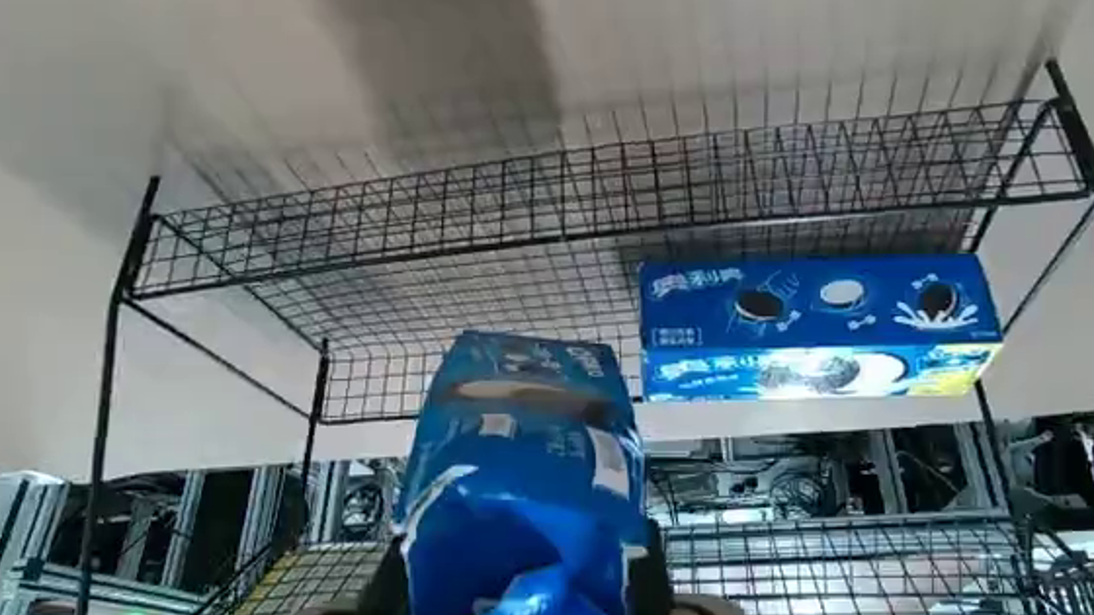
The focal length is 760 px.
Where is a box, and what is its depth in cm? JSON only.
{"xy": [891, 325], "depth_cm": 36.5}
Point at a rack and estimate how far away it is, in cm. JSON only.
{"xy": [882, 188], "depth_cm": 35.8}
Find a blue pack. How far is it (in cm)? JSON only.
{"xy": [522, 481], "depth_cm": 14.1}
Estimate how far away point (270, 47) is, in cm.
28.7
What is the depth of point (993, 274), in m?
0.43
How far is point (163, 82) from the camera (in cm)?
30.3
